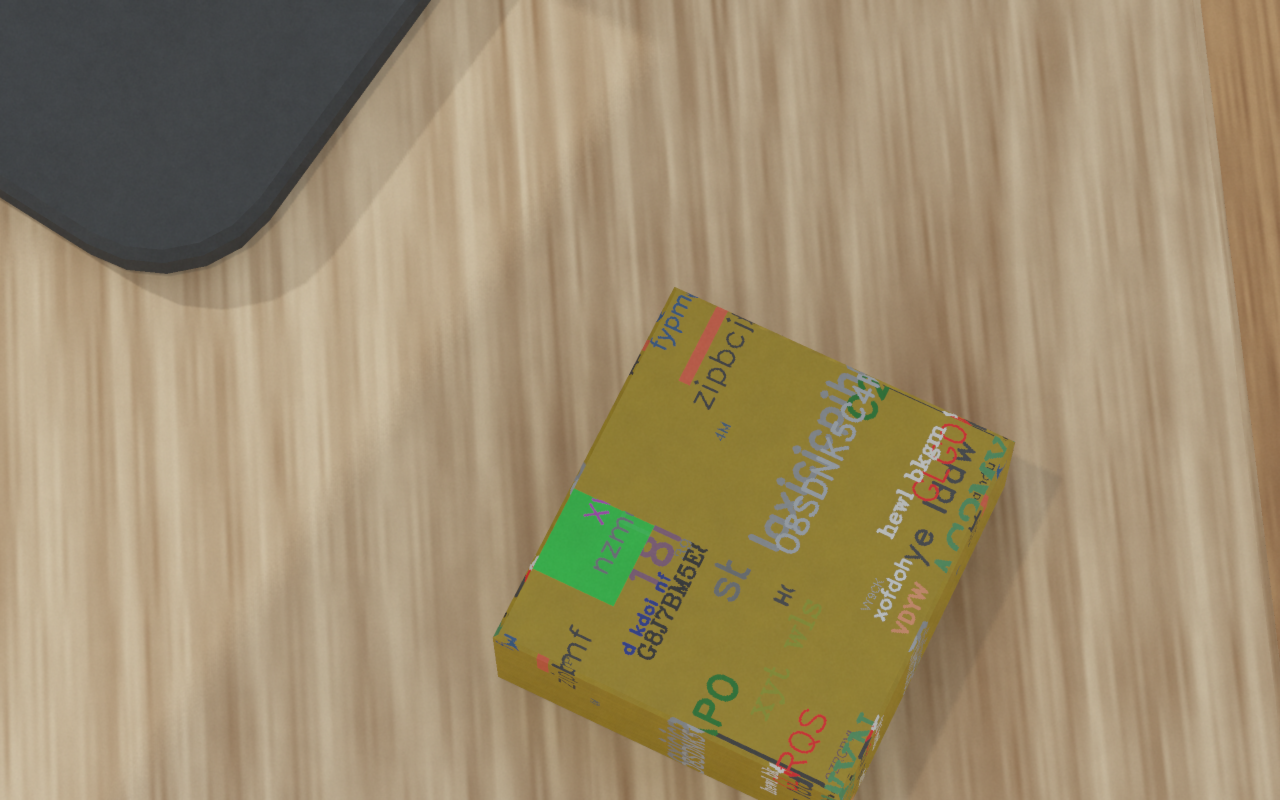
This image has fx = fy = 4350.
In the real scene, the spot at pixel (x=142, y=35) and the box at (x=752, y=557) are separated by 16.6 cm, point to point.
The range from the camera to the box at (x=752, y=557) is 80.6 cm.
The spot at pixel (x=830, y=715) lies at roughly 79.6 cm from the camera.
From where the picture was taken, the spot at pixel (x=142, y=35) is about 86.2 cm away.
